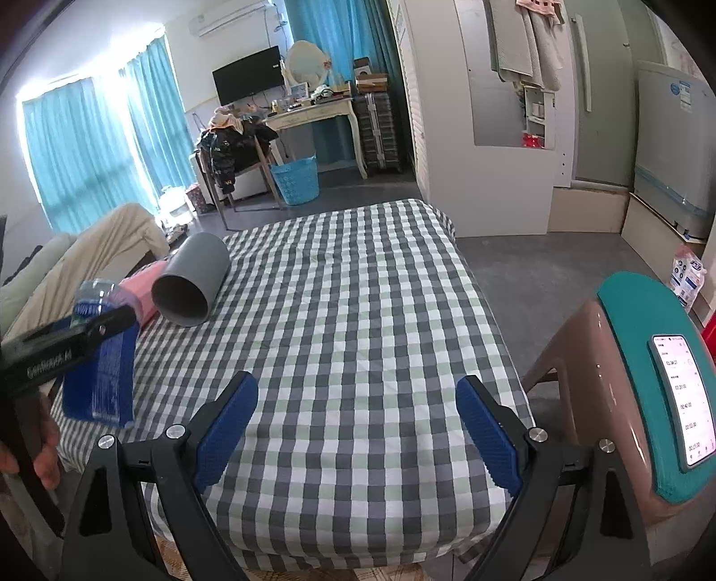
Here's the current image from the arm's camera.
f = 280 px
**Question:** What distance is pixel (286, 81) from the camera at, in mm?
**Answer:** 1835 mm

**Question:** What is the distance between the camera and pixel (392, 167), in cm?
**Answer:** 207.3 cm

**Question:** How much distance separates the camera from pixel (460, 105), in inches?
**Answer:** 31.7 in

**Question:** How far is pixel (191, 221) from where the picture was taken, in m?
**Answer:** 2.393 m

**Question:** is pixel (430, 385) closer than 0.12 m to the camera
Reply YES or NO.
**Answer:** NO

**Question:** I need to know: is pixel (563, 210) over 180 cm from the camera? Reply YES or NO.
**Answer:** NO

